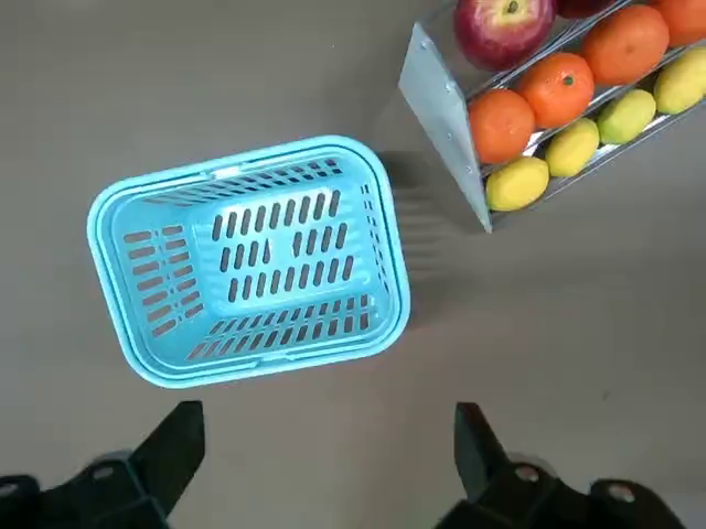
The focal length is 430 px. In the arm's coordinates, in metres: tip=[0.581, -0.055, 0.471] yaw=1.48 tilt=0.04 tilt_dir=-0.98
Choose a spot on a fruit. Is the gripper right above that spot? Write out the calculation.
Fruit: pixel (557, 85)
Where the gripper would land: (364, 257)
Offset right in the picture: about 0.198 m
Offset up in the picture: about 0.194 m
Picture right, in the arm's axes = (cos(yaw), sin(yaw)) = (cos(1.48), sin(1.48)) = (0.091, 0.996)
Picture up, in the arm's axes = (-sin(yaw), cos(yaw)) = (-0.996, 0.091)
Move = offset right * picture right + offset up * picture up = 0.198 * (0.091, 0.996) + 0.194 * (-0.996, 0.091) = (-0.175, 0.215) m
Target = tip + move = (0.581, -0.055) + (-0.175, 0.215) = (0.406, 0.160) m
Distance to move = sqrt((-0.175)^2 + 0.215^2) = 0.277 m
Lined up (within 0.02 m)? 0.277 >= 0.02, so no
